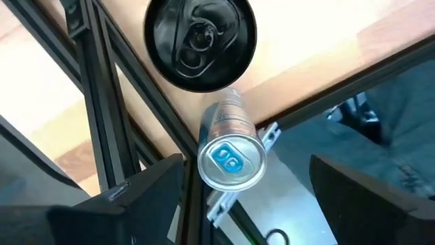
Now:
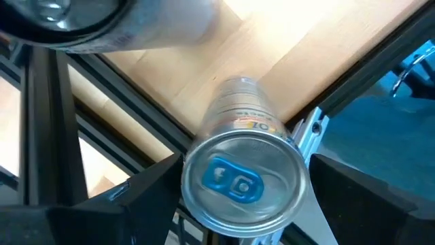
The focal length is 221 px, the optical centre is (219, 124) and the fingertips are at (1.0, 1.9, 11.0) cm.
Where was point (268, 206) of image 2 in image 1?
[241, 176]
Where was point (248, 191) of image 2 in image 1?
[234, 166]
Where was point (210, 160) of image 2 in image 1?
[220, 145]
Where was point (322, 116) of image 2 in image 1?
[277, 128]
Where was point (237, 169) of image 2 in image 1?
[232, 153]
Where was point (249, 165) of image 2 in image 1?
[238, 152]
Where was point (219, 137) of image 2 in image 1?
[226, 136]
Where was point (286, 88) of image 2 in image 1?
[258, 103]
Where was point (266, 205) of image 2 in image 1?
[240, 176]
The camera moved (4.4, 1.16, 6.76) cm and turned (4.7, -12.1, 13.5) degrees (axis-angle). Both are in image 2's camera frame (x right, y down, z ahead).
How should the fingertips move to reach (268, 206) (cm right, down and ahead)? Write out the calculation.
In image 1: (241, 176)
Lens distortion: small
Without the rotation = (241, 176) rotated by (-4.7, 12.1, -13.5) degrees = (306, 186)
Parallax in x = 306 - 268 = 38 px
Pixels from centre = 306 - 219 = 87 px
Depth = (focal length · move right - pixels from centre · move ahead) / parallax = (221 · 4.4 - 87 · 6.76) / 38 = (972.4 - 588.12) / 38 = 384.28 / 38 = 10.1 cm
Right of the camera = (x - centre x) · depth / focal length = (268 - 219) · 10.1 / 221 = 2.2 cm
Down from the camera = (y - centre y) · depth / focal length = (206 - 124) · 10.1 / 221 = 3.7 cm
Offset = (right, down, depth) - fingertips = (2.2, 3.7, 10.1) - (1.0, 1.9, 11.0) = (1.2, 1.8, -0.9) cm
Between the fingers? maybe
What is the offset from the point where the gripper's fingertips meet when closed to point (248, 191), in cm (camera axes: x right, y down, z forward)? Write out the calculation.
In image 1: (234, 166)
Lens distortion: small
Without the rotation = (234, 166) rotated by (-4.7, 12.1, -13.5) degrees = (295, 177)
Parallax in x = 295 - 248 = 47 px
Pixels from centre = 295 - 219 = 76 px
Depth = (focal length · move right - pixels from centre · move ahead) / parallax = (221 · 4.4 - 76 · 6.76) / 47 = (972.4 - 513.76) / 47 = 458.64 / 47 = 9.8 cm
Right of the camera = (x - centre x) · depth / focal length = (248 - 219) · 9.8 / 221 = 1.3 cm
Down from the camera = (y - centre y) · depth / focal length = (191 - 124) · 9.8 / 221 = 3.0 cm
Offset = (right, down, depth) - fingertips = (1.3, 3.0, 9.8) - (1.0, 1.9, 11.0) = (0.3, 1.1, -1.2) cm
Between the fingers? yes
